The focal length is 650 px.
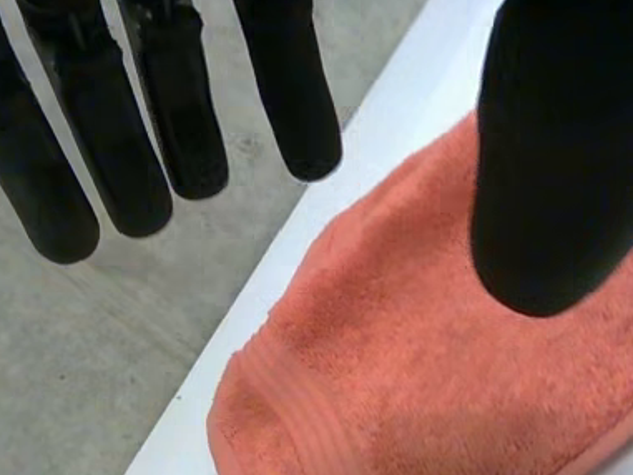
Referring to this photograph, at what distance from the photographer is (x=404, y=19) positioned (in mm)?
836

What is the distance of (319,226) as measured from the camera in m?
0.551

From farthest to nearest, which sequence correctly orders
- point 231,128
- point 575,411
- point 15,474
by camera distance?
point 231,128 > point 15,474 > point 575,411

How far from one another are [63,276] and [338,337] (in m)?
0.300

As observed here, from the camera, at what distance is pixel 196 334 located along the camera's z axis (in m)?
0.577

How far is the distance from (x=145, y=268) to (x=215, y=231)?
0.080 meters

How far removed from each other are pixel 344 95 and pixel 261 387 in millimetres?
483

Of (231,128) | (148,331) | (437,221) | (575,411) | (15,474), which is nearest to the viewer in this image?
(575,411)

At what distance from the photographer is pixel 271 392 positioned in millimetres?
327

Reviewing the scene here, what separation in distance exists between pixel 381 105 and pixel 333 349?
1.327 feet

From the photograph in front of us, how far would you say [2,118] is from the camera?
0.116 metres

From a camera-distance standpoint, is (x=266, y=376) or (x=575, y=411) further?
(x=266, y=376)

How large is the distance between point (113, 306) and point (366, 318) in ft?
0.982

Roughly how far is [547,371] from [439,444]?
0.155 feet

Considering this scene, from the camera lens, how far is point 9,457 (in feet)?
1.528

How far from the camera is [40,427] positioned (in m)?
0.484

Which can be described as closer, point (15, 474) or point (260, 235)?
point (15, 474)

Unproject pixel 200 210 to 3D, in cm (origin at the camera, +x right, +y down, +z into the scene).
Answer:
(-11.0, -2.6, 61.1)

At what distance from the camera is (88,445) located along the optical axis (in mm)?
500

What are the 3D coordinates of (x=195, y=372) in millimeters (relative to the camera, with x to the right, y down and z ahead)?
(-104, 116, 548)

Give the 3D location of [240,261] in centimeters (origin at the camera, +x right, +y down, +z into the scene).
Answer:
(-7.4, 2.3, 62.0)

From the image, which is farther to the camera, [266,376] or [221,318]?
[221,318]

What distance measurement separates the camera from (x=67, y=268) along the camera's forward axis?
20.75 inches
